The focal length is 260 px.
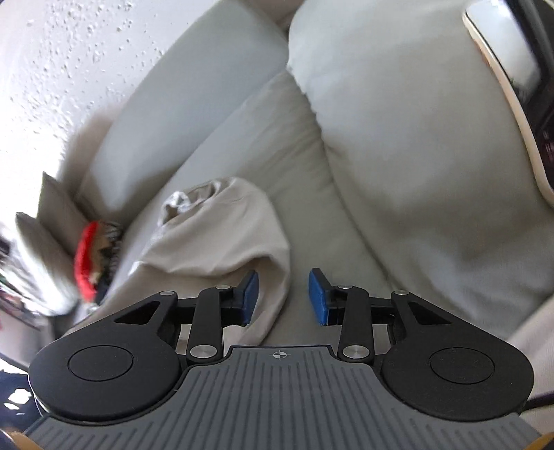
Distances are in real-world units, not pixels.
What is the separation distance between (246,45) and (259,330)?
51.4cm

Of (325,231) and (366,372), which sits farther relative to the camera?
(325,231)

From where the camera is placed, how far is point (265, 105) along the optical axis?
1.456 ft

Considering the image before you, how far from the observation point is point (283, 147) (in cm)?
33.0

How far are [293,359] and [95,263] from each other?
805 millimetres

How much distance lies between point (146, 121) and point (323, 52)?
497mm

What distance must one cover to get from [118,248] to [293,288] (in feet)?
2.54

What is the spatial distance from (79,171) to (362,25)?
3.417 ft

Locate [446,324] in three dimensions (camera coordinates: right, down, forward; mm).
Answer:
(50, 31, 63)

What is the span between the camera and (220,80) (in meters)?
0.48

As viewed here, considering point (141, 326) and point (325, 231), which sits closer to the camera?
point (141, 326)

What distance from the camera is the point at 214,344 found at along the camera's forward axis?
0.06m

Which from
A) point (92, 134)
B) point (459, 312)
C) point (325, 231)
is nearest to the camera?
point (459, 312)

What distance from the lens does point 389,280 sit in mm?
159

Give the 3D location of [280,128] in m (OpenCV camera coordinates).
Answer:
(-0.004, -0.140, 0.364)

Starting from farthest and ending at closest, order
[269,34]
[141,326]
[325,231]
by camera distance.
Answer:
[269,34]
[325,231]
[141,326]

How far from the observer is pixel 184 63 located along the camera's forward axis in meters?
0.47

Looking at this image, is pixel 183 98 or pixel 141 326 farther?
pixel 183 98

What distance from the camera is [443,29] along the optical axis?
4.90 inches

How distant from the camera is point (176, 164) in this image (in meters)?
0.61

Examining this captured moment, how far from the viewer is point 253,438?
34 mm

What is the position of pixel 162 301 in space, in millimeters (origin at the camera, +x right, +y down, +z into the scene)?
(-43, 28, 81)

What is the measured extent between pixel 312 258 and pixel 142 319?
14.5 centimetres
